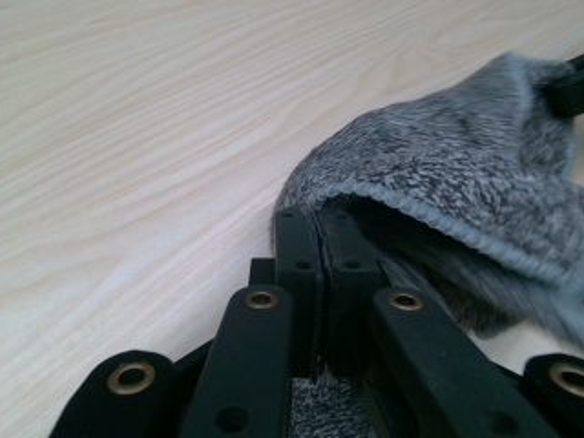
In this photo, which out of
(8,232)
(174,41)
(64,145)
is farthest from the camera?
(174,41)

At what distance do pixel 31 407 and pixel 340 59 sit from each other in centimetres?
27.1

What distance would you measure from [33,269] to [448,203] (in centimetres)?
16.6

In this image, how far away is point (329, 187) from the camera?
0.435 ft

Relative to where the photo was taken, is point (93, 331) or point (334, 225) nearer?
point (334, 225)

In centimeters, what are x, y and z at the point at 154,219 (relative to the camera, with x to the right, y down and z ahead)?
(-6.6, 0.0, 18.8)

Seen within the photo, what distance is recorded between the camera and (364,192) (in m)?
0.119

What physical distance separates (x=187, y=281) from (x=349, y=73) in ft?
0.621

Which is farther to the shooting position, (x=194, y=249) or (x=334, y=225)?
(x=194, y=249)

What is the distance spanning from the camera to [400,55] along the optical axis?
0.302 metres

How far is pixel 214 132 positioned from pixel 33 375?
148 millimetres

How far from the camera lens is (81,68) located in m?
0.253

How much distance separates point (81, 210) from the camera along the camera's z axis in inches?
7.35

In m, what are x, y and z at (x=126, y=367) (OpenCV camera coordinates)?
(-0.026, 0.023, 0.060)

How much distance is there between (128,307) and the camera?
0.527 ft

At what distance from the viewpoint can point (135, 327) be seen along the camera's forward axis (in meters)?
0.156

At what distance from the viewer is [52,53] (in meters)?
0.259
